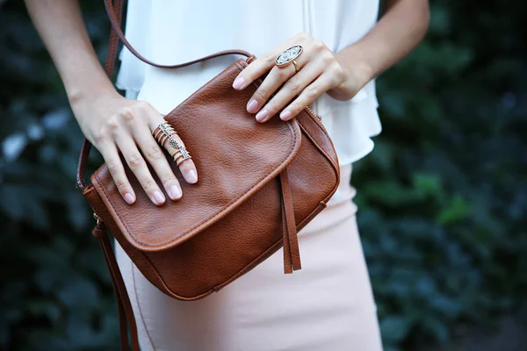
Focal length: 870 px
Input: The stacked rings on finger at (x=167, y=136): how long, in meters?
Output: about 0.049 m
Input: Need the leather tassel at (x=289, y=228)'s length. Report lengths in meters.
Output: about 0.117 m
Input: To pick up the stacked rings on finger at (x=167, y=136), how wide is it across, in meters?
Output: about 0.021 m
Input: Could you estimate how far the leather tassel at (x=289, y=228) is from the camera, in meters?
Output: about 0.986 m
Input: Give the depth of the stacked rings on finger at (x=167, y=136) relative to the camera. Report lengths in meters.
Output: about 0.978 m
